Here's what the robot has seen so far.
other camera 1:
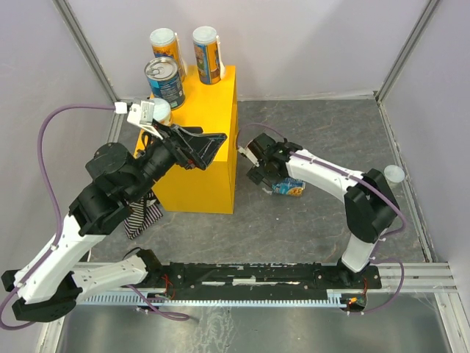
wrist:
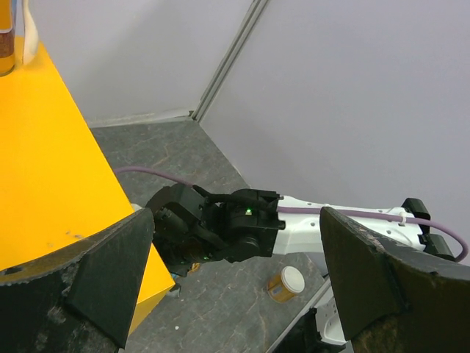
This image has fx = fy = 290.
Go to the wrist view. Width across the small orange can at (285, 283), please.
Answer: 63 mm.
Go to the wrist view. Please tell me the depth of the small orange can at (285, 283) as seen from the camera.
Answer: 674 mm.
